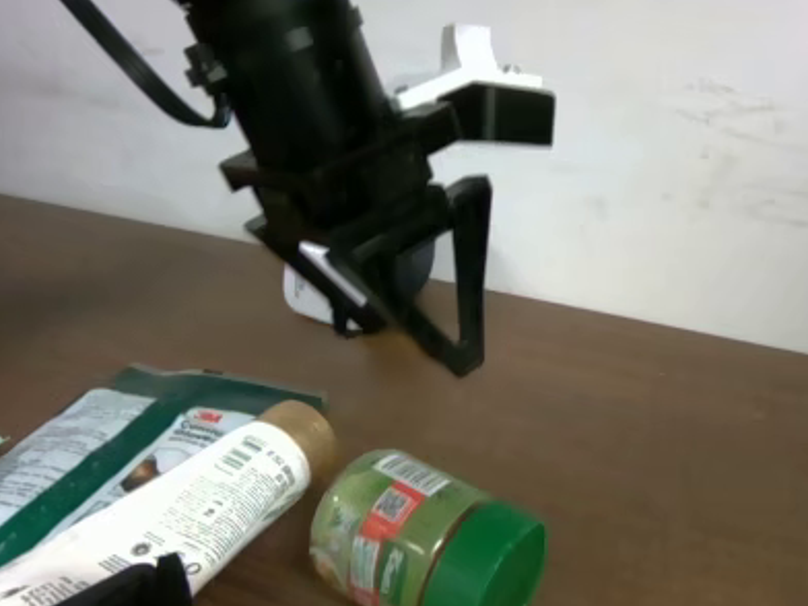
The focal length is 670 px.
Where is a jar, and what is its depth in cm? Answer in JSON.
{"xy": [409, 549], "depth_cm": 26.2}
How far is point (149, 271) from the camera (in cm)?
61.3
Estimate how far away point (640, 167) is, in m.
0.571
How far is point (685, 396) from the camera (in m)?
0.507
